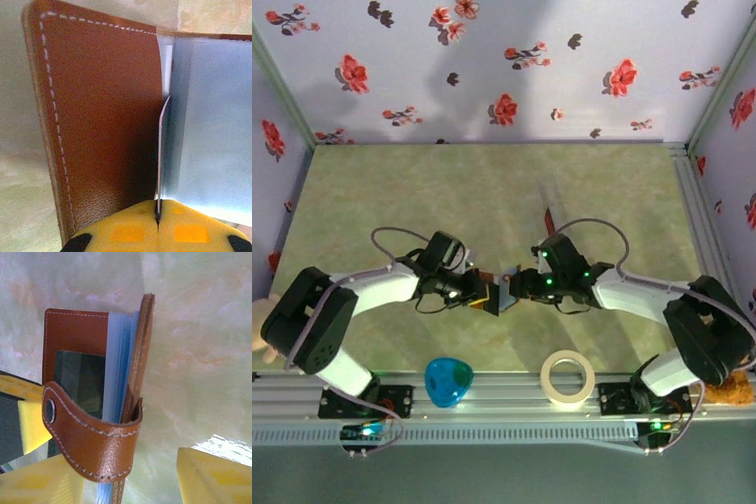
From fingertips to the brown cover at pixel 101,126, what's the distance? 40 millimetres
